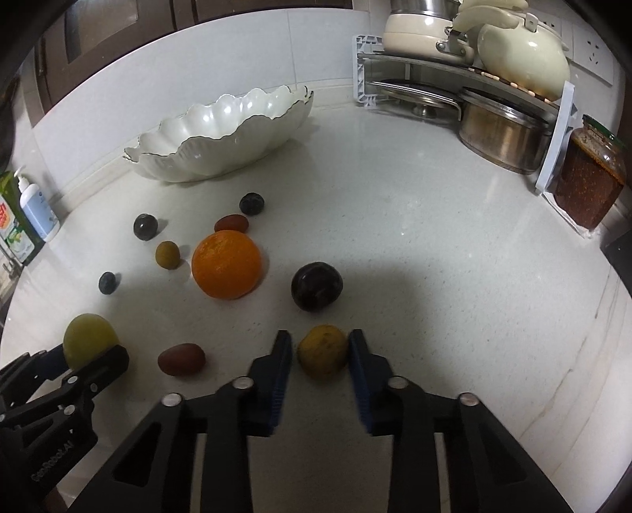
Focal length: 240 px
When the orange located at (x=226, y=263) and the small yellow-brown fruit located at (x=322, y=351) are compared by camera distance, the farther is the orange.
Of the spot at pixel (x=317, y=478) and the spot at pixel (x=129, y=252), the one nearer the lens is the spot at pixel (x=317, y=478).
Of the spot at pixel (x=319, y=357) and the spot at pixel (x=476, y=211), the one in front from the camera's view is the spot at pixel (x=319, y=357).
The actual distance between the orange located at (x=226, y=263) and the spot at pixel (x=424, y=232) is close to 14.7 cm.
Of the spot at pixel (x=424, y=232) and the spot at pixel (x=343, y=423), nearest the camera position is the spot at pixel (x=343, y=423).
From where the picture was taken, the spot at pixel (x=299, y=175) is about 24.5 cm away.
